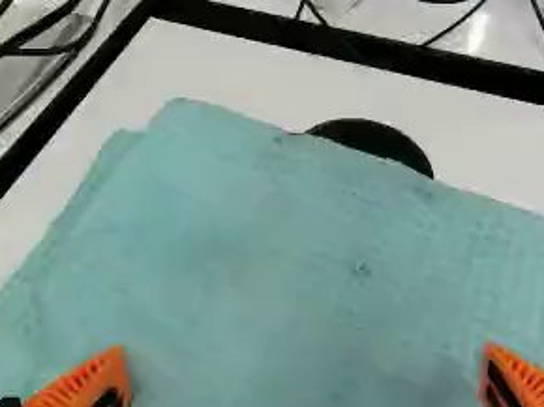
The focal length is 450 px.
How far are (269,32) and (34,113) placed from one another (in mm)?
193

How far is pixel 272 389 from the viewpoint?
177mm

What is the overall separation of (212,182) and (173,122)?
0.046m

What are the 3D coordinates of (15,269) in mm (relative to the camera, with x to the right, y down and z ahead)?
(-130, 34, 233)

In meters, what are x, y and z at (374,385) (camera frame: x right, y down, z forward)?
(0.042, 0.075, 0.175)

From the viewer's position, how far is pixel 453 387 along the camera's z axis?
0.172 m

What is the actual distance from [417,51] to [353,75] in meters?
0.050

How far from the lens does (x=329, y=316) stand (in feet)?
0.632

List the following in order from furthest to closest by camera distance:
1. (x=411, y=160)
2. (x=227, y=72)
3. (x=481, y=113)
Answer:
(x=227, y=72)
(x=481, y=113)
(x=411, y=160)

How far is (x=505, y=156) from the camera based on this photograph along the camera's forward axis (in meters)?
0.268

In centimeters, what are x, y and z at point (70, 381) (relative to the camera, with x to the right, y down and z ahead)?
(-6.7, 5.9, 14.6)

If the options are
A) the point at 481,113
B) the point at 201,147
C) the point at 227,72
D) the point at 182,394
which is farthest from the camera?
the point at 227,72

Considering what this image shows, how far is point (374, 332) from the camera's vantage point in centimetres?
18.7

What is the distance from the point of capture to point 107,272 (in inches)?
8.20

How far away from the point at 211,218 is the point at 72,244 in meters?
0.067

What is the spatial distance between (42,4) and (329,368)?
16.82 inches

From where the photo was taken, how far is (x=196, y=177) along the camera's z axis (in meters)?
0.235

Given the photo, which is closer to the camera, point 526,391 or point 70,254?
point 526,391

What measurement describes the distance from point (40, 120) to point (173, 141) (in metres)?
0.175

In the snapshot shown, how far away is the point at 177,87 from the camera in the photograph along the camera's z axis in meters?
0.313

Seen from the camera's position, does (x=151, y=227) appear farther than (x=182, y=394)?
Yes

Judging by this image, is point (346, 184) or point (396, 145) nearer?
point (346, 184)

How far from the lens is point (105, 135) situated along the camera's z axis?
0.946 ft
